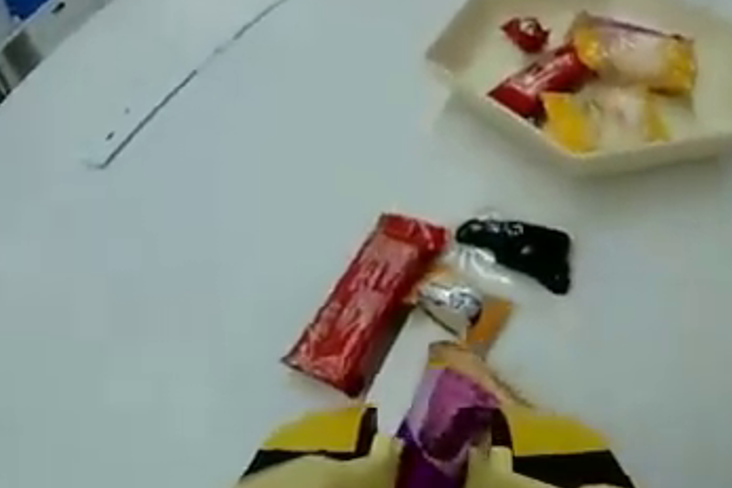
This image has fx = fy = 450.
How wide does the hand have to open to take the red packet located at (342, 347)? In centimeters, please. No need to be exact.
3 centimeters
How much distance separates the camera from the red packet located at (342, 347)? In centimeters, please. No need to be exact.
16 centimeters
